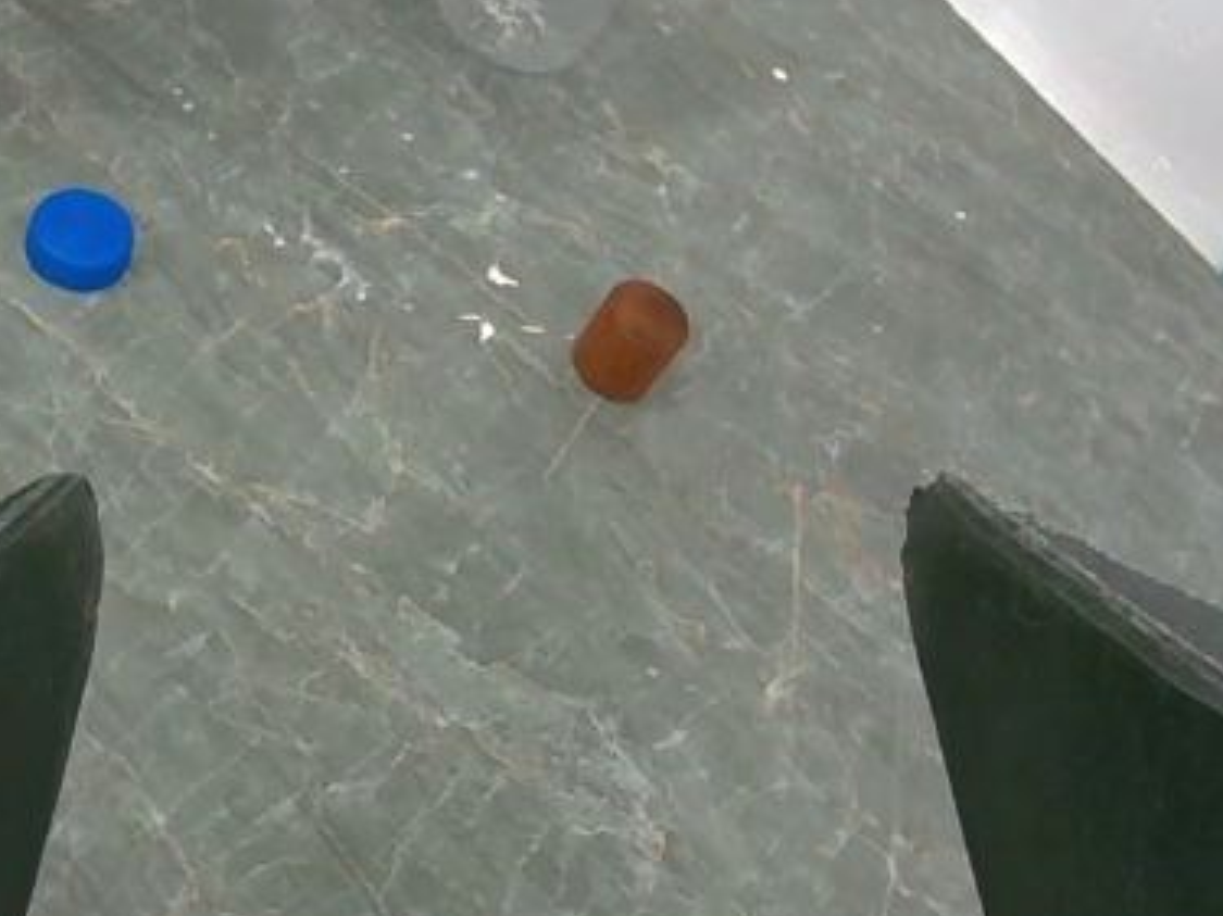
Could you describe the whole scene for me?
Two dark gripper fingers reach in from the lower corners over a grey-green, marble-patterned surface. A reddish-brown cylinder lies near the middle, with a round blue cap-like piece off to the left and small pale flecks scattered about. Part of a clear round item shows at the top edge, and something white fills the upper right corner.
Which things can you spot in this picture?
Brown cylinder, blue cap-like piece, clear round item, white area in the corner, pale flecks, dark gripper fingers, marbled surface
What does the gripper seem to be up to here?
Possibly reaching for a small object
How much is the width of the blue cap at (x=79, y=236)? Give it in cm.
3.1 centimetres
